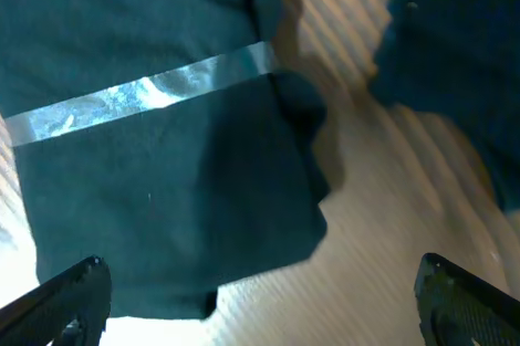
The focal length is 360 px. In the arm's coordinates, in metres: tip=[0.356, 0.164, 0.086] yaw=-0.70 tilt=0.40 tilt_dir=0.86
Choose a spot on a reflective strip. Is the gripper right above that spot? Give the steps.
Reflective strip: at (151, 93)
Going straight down, the gripper lands at: (251, 226)
Gap right in the image: about -0.041 m
Gap up in the image: about 0.052 m
Image right, in the arm's axes = (cos(yaw), sin(yaw)) = (cos(-0.70), sin(-0.70)) = (0.765, -0.644)
Image up, in the arm's axes = (-sin(yaw), cos(yaw)) = (0.644, 0.765)
Move = gap right * image right + gap up * image up = -0.041 * (0.765, -0.644) + 0.052 * (0.644, 0.765) = (0.002, 0.066) m
Target = tip + move = (0.356, 0.164) + (0.002, 0.066) = (0.358, 0.230) m
Length of the move = sqrt(0.002^2 + 0.066^2) = 0.066 m
Lined up (within 0.02 m)? 0.066 >= 0.02, so no
